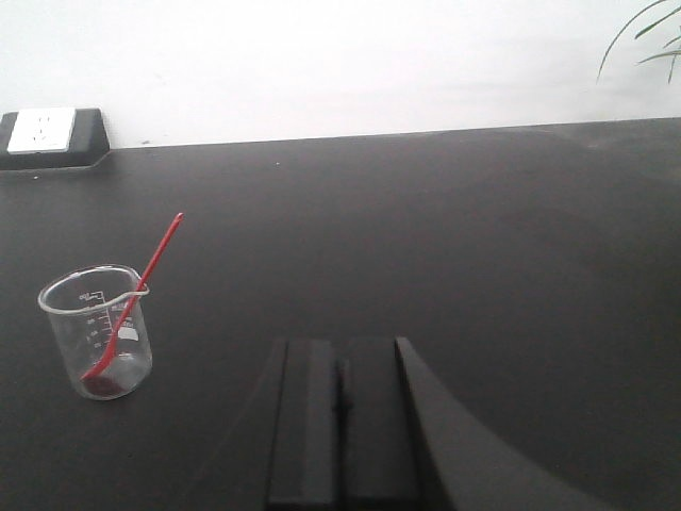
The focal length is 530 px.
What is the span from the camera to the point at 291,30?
0.822 metres

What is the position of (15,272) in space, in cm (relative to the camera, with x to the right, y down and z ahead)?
(-31.1, 3.3, 50.6)

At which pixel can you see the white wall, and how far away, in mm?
(351,64), 855 mm

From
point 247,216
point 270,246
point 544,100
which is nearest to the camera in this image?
point 270,246

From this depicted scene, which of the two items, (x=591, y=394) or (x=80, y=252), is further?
(x=80, y=252)

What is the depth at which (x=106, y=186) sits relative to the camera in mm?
711

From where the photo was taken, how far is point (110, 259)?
0.525 m

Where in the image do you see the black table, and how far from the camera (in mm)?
[479,234], 553 mm

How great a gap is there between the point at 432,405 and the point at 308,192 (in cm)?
59.2

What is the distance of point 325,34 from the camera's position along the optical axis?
0.829 m

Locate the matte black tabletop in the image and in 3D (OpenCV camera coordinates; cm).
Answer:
(458, 224), at (12.9, -1.5, 57.7)

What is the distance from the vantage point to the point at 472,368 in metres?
0.365

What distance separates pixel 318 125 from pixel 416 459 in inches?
33.24

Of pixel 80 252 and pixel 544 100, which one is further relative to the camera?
pixel 544 100

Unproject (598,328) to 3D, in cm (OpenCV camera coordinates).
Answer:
(19.7, 6.9, 40.4)

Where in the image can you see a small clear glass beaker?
[98,335]

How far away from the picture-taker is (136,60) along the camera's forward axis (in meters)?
0.821

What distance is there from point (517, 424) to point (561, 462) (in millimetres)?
33

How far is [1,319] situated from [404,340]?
1.431 feet

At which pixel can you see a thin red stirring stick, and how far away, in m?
[142,287], 0.355 m

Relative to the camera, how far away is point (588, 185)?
0.674 meters

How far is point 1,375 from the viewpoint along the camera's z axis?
0.372m
